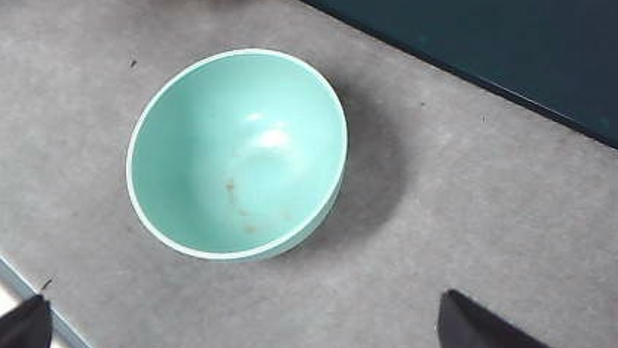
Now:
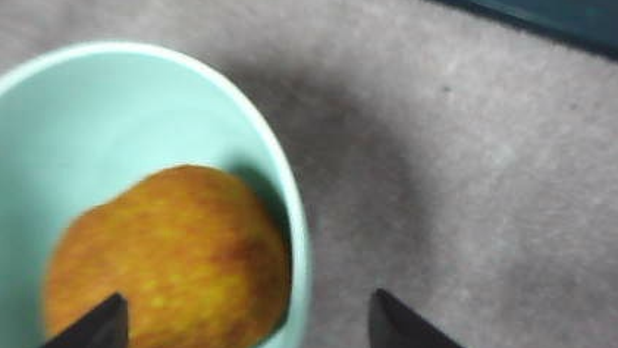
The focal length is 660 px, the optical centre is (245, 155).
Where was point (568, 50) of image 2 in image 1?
[485, 91]
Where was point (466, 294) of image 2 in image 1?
[417, 202]
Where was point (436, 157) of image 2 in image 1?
[412, 136]
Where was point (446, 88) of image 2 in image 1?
[422, 103]
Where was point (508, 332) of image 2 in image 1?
[436, 221]
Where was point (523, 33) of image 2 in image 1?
[464, 80]
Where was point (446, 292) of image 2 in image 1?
[408, 201]
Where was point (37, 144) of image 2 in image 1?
[203, 100]
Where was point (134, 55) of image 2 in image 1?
[270, 58]
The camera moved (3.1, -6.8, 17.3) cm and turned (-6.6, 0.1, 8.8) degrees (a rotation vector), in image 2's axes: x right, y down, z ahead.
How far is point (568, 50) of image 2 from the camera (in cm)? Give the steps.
Same point in image 1: (485, 91)
Lens distortion: small
With the camera's turn undone = (485, 91) rotated by (6.6, -0.1, -8.8) degrees = (470, -24)
Parallax in x = 470 − 568 = -98 px
Pixels from centre = 470 − 245 = 225 px
Depth = (focal length × move right − pixels from centre × move ahead) ÷ parallax = (660 × 3.1 − 225 × 17.3) ÷ (-98) = (2046 − 3892.5) ÷ (-98) = -1846.5 ÷ (-98) = 18.8 cm
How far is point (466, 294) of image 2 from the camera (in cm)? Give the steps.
Same point in image 1: (417, 202)
Lens distortion: small
With the camera's turn undone = (417, 202) rotated by (6.6, -0.1, -8.8) degrees = (415, 99)
Parallax in y = 99 − 294 = -195 px
Pixels from centre = 99 − 155 = -56 px
Depth = (focal length × move down − pixels from centre × move ahead) ÷ parallax = (660 × (-6.8) − (-56) × 17.3) ÷ (-195) = (-4488 − (-968.8)) ÷ (-195) = -3519.2 ÷ (-195) = 18.0 cm
